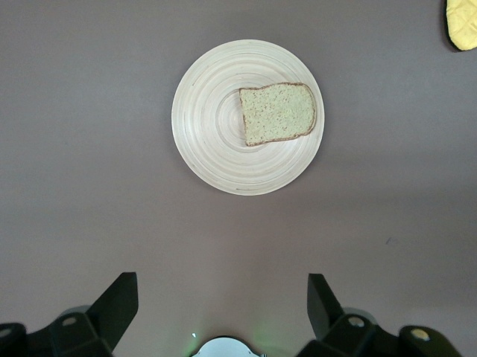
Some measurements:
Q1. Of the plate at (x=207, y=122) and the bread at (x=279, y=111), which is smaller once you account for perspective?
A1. bread

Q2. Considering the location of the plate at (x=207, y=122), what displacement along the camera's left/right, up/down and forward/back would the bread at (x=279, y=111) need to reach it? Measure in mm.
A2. 143 to the left, 16 down and 31 forward

